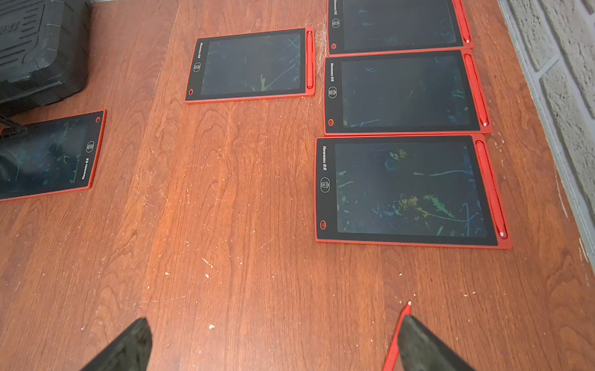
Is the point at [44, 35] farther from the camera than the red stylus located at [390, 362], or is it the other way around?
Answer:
the point at [44, 35]
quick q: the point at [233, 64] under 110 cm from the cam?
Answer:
yes
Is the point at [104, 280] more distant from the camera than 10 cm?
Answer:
yes
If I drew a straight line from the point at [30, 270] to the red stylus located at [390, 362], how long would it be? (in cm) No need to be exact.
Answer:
47 cm
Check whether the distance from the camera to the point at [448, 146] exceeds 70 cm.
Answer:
no
